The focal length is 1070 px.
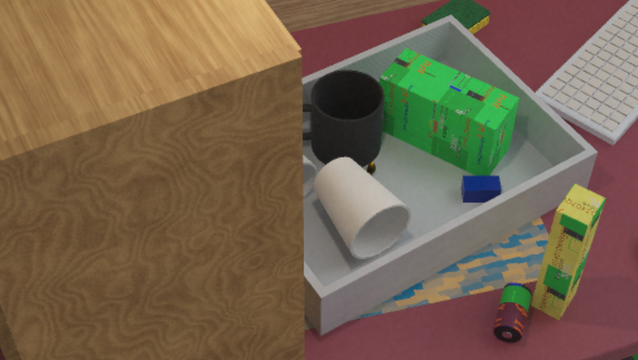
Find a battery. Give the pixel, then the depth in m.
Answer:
[512, 312], 1.191 m

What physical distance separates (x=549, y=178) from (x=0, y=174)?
2.371 ft

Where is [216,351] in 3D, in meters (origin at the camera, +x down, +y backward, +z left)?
(0.162, -1.025, 0.097)

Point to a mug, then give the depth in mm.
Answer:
(346,103), 1400 mm

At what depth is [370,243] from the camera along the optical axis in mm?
1281

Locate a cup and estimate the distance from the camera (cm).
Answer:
(359, 204), 122.4 cm

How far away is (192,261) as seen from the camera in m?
0.906

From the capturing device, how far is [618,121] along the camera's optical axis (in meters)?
1.406

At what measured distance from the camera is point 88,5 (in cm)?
82.9

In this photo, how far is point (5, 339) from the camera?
2.954ft

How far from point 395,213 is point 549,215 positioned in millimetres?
202

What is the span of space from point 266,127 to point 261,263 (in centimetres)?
17.2

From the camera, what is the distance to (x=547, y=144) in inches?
53.64

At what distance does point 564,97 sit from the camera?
143.5 cm

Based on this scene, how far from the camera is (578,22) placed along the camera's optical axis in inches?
61.52

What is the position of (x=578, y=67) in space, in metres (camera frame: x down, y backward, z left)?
(-0.158, -1.476, -0.363)

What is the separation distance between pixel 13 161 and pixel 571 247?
24.49 inches
